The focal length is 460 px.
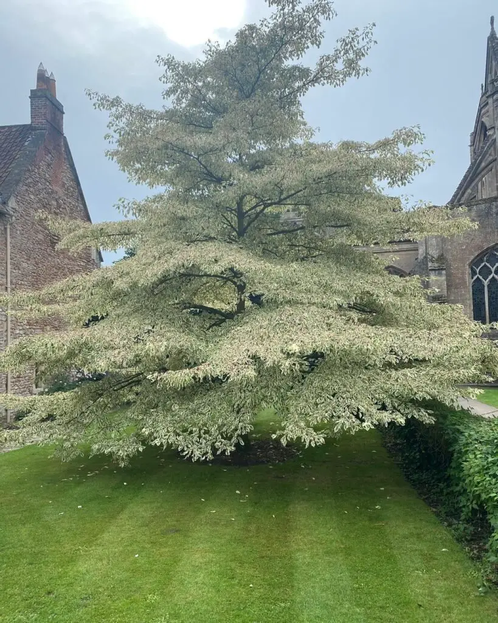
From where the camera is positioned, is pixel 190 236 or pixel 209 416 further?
pixel 190 236

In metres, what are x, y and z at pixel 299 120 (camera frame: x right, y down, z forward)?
(1.16, -4.38, 10.48)

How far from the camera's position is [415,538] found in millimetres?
6129

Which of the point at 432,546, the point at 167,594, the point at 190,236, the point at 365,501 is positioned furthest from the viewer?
the point at 190,236

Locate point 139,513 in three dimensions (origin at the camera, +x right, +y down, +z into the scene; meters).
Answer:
(-1.72, 3.18, 7.20)

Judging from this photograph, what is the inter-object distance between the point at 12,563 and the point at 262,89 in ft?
31.3

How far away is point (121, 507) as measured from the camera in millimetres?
7453

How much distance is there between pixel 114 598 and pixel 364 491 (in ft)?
15.5

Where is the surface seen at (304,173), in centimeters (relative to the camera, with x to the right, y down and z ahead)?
(97, -239, 790)

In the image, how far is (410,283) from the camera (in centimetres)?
854

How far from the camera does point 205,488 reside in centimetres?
832

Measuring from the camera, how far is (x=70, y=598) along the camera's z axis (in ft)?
16.0

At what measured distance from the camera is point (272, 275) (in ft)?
23.6

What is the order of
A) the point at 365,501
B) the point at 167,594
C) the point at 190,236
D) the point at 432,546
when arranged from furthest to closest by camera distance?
the point at 190,236 > the point at 365,501 > the point at 432,546 > the point at 167,594

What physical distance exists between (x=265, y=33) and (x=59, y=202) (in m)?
11.0

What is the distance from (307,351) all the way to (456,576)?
10.0 feet

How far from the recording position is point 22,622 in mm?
4461

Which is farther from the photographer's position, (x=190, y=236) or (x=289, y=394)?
(x=190, y=236)

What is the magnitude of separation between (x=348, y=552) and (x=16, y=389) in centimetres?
1202

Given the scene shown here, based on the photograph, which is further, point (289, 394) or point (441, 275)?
point (441, 275)

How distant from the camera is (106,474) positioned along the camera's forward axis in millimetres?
9227

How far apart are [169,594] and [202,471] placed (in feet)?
14.5

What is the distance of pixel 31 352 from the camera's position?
7.30 metres
